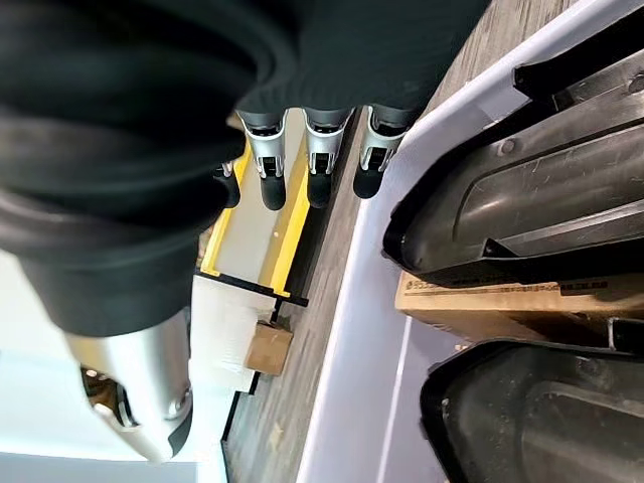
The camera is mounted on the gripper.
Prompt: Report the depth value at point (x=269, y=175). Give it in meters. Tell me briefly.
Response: Roughly 0.160 metres from the viewpoint.

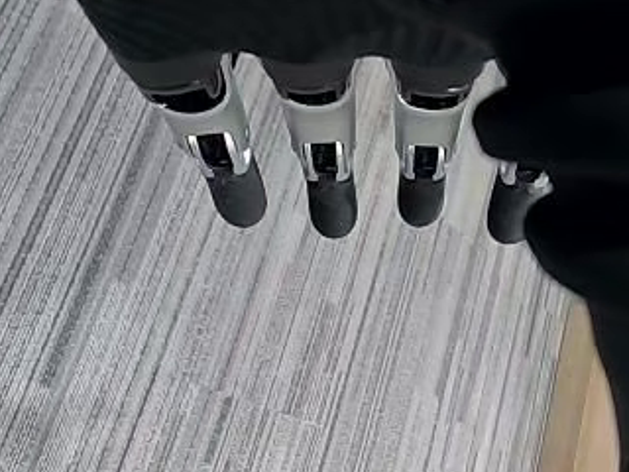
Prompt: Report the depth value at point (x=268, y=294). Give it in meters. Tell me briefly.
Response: Roughly 0.606 metres from the viewpoint.

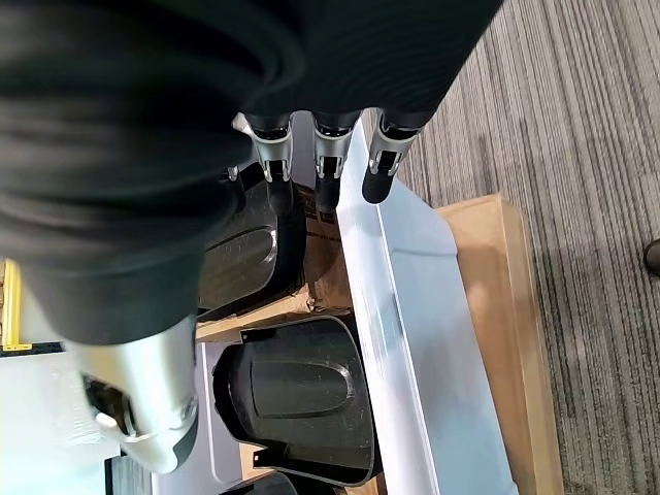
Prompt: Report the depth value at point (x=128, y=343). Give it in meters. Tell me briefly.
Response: Roughly 0.069 metres from the viewpoint.

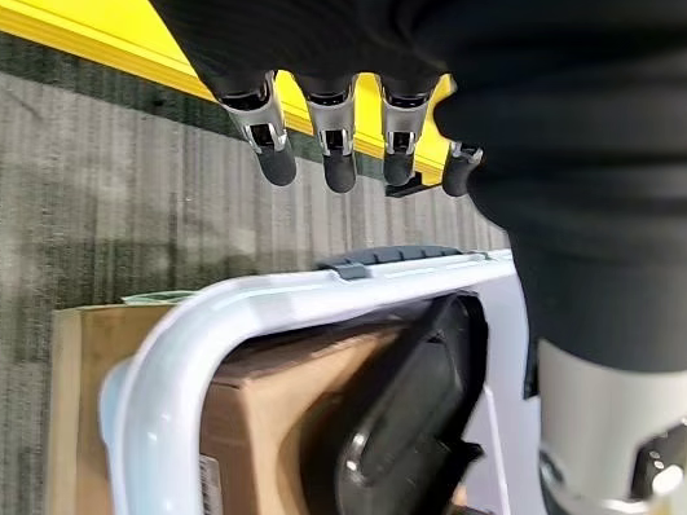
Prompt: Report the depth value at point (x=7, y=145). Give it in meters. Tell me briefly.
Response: Roughly 0.516 metres from the viewpoint.

